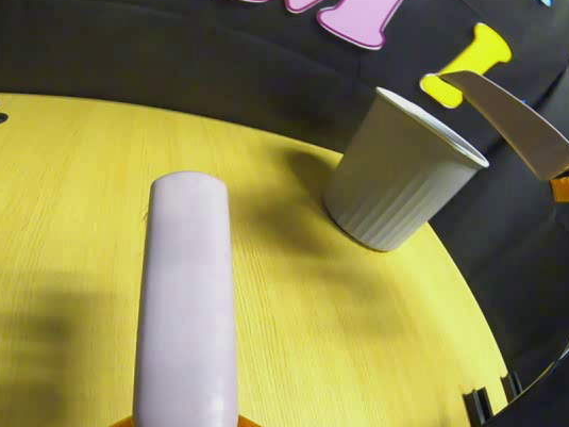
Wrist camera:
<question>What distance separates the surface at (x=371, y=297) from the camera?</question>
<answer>49.5cm</answer>
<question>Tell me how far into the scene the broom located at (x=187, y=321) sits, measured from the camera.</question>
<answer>9.8cm</answer>
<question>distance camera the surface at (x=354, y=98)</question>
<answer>73.2cm</answer>
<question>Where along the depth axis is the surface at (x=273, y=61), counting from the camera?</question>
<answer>62.4cm</answer>
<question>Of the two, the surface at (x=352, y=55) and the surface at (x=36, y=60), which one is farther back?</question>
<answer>the surface at (x=352, y=55)</answer>
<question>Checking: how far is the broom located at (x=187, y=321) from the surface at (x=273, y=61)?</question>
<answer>65.1cm</answer>
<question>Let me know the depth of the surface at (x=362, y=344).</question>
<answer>41.2cm</answer>
